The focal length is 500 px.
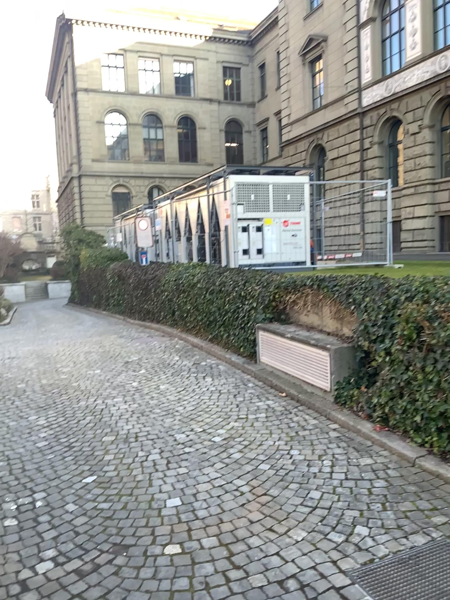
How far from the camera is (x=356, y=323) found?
4.82m

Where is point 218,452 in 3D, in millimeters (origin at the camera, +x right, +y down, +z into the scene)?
(-48, 1273, 4004)

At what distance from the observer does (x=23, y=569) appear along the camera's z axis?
8.70 ft

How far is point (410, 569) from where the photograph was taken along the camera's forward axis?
97.6 inches

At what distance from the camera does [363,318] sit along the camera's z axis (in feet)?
15.4

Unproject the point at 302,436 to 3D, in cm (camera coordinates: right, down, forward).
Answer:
(66, 120, 422)

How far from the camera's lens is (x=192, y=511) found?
314 cm

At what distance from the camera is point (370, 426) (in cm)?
422

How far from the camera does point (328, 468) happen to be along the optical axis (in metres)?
3.58

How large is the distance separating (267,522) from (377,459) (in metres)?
1.12

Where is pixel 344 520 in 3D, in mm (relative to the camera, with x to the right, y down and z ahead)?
(705, 1327, 2924)

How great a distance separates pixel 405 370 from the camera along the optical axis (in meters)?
3.96

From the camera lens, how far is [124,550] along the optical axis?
109 inches

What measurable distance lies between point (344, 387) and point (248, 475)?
1579 mm
